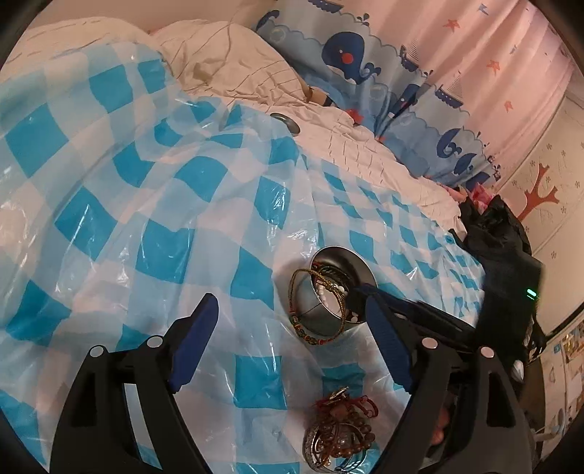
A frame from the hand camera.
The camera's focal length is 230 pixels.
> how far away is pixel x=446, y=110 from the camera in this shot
29.2 in.
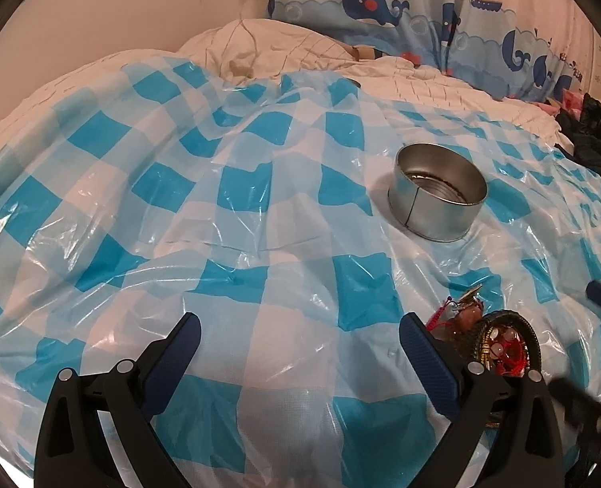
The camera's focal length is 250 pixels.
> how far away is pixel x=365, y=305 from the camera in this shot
6.3 in.
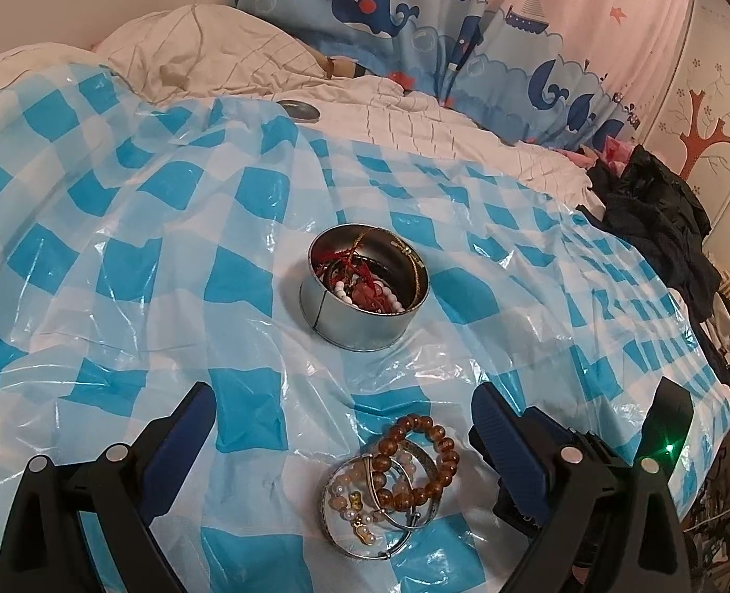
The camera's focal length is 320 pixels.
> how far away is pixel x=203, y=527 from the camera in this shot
4.5 in.
